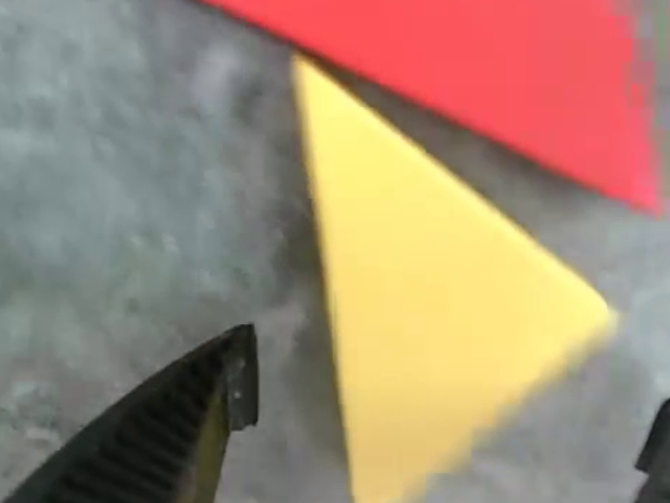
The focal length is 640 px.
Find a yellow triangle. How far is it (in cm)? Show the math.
Location: (432, 303)
Edges: (327, 298), (564, 264)
Size in pixels = √((564 - 327)² + (298 - 264)²) = 239 px
Real size ≈ 4.4 cm
Depth = focal length × real size / size in pixels = 640 × 4.4 / 239 = 11.8 cm
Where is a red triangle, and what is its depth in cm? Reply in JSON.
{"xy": [432, 17], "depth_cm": 10.6}
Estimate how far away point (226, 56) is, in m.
0.114
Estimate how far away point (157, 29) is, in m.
0.112
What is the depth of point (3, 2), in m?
0.109
